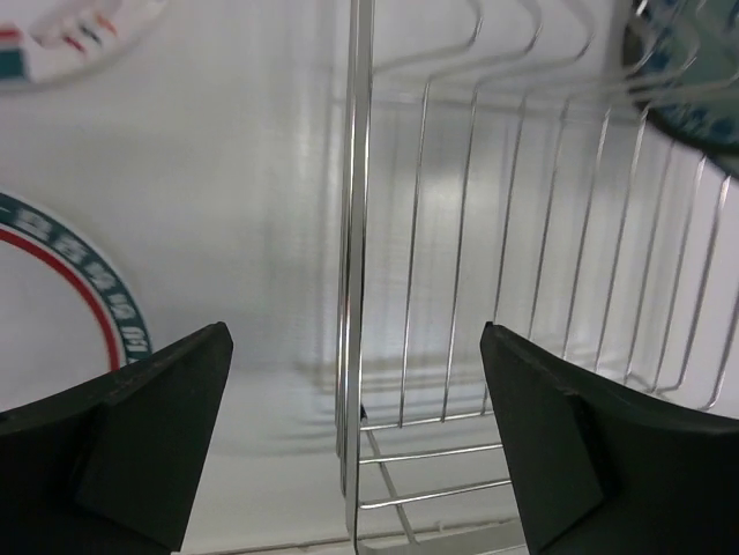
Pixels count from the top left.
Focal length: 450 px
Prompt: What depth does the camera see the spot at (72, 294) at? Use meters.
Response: 0.228

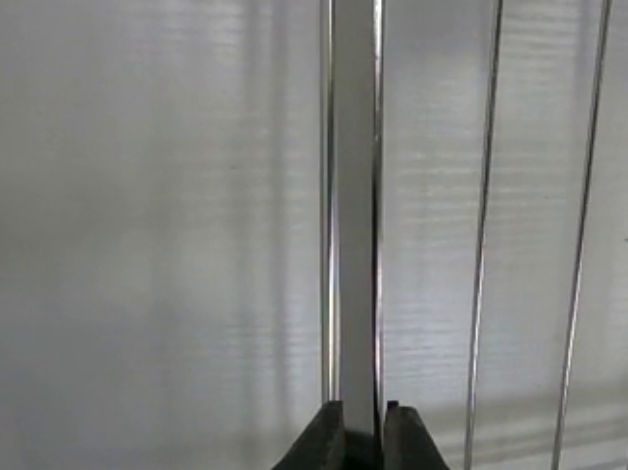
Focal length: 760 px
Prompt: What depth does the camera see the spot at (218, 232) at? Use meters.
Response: 0.198

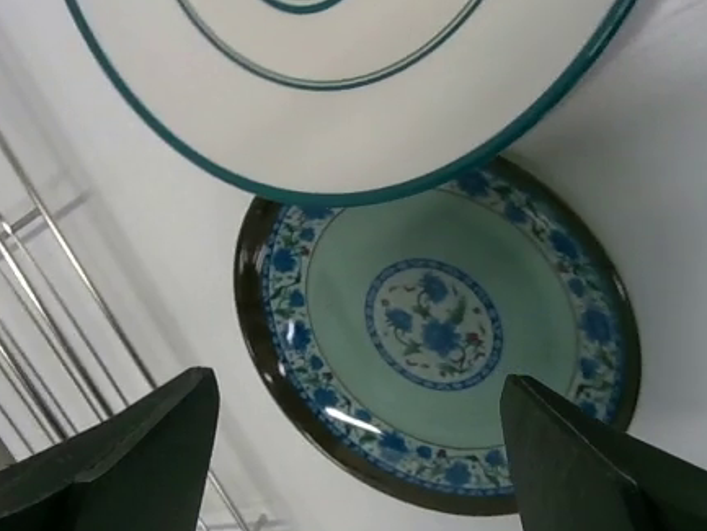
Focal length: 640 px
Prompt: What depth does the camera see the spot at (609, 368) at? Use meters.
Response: 0.194

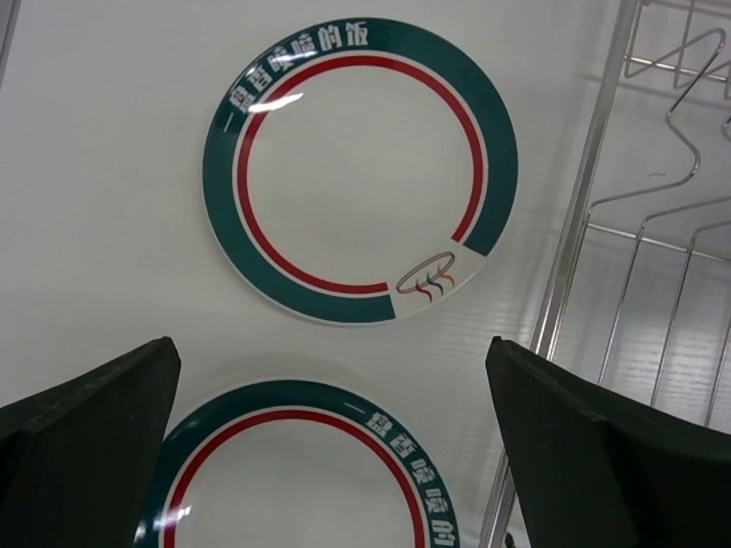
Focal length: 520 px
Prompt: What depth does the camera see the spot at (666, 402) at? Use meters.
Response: 0.312

